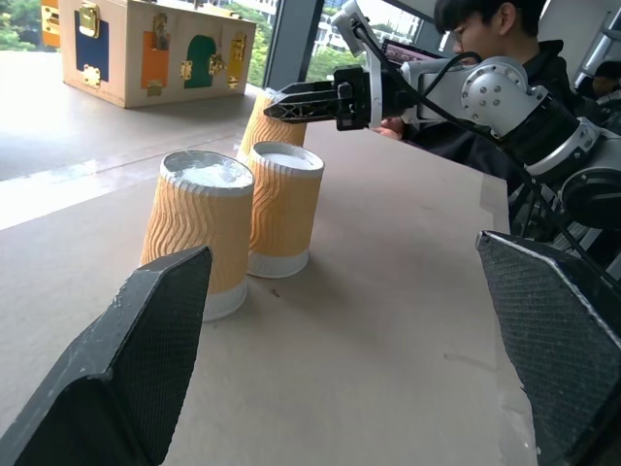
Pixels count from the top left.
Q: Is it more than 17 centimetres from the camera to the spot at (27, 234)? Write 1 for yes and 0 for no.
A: 1
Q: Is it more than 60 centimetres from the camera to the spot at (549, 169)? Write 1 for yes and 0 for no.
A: 0
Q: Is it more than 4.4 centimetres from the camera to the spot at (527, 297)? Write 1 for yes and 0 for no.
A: 1
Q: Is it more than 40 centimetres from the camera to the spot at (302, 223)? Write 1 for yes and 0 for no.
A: 0
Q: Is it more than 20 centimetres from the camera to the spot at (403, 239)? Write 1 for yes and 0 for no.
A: 1
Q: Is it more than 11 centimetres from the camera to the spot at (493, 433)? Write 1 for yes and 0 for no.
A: 1
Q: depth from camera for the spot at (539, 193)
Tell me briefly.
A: Looking through the camera, the spot at (539, 193) is about 38.5 centimetres away.
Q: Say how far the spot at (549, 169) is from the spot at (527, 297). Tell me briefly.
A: The distance from the spot at (549, 169) to the spot at (527, 297) is 33.9 centimetres.
